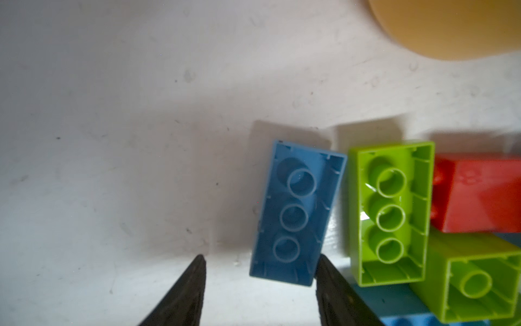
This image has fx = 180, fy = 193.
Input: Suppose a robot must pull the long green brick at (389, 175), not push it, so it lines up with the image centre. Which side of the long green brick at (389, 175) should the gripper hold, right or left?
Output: Left
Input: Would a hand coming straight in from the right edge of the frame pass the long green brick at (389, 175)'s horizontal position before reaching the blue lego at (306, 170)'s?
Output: Yes
